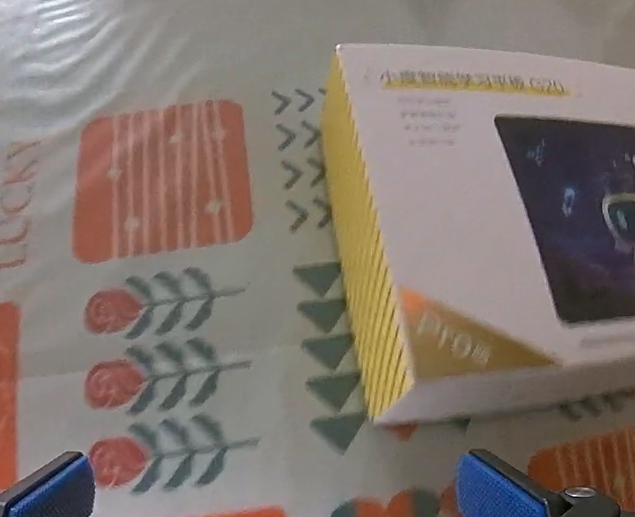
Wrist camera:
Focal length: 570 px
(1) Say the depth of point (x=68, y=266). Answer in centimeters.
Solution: 28.8cm
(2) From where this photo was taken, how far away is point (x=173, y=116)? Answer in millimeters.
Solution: 339mm
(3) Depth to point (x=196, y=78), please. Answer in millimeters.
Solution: 354mm
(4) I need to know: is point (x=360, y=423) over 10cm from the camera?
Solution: yes
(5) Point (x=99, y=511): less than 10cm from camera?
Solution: no
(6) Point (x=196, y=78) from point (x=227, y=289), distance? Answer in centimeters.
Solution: 15.2cm
